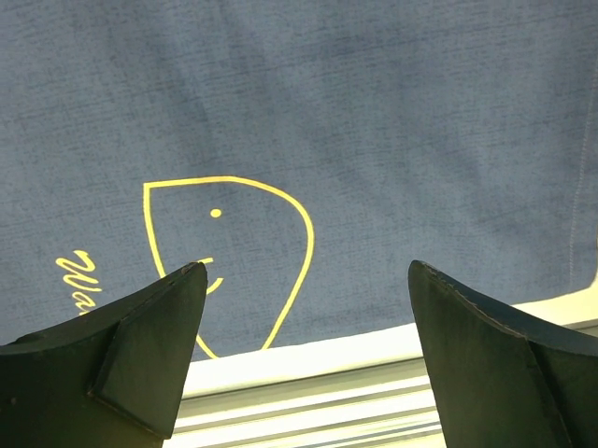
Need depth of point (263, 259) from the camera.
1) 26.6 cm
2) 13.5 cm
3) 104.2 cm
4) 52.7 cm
1) 26.6 cm
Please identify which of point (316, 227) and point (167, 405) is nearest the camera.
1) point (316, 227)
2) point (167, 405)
2) point (167, 405)
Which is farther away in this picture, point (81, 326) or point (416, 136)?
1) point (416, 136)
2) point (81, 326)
1) point (416, 136)
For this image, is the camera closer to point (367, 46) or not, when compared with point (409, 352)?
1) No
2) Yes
2) Yes
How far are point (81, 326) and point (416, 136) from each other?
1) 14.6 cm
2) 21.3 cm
2) 21.3 cm
